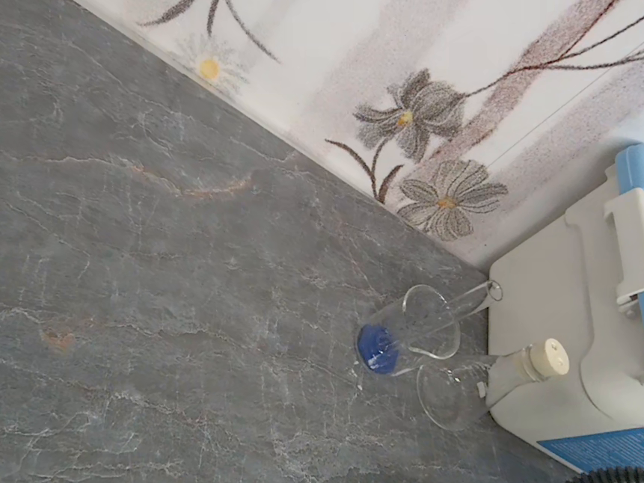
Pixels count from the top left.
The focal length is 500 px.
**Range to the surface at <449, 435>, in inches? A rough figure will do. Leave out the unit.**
18

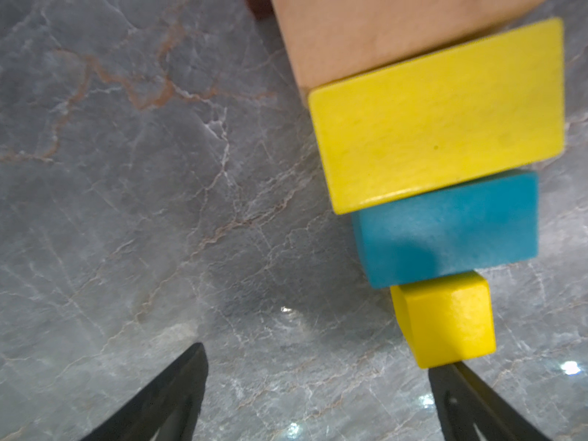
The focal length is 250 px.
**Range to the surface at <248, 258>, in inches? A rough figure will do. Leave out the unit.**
4

